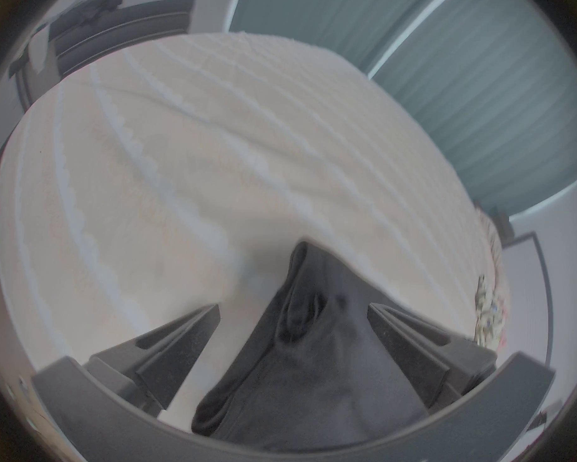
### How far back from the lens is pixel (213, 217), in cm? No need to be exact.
11

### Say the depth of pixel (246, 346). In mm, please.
94

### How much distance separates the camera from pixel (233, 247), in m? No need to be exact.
0.11

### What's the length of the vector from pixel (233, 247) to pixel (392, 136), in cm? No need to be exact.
47

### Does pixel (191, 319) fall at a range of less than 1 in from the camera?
no

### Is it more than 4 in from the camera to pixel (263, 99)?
yes

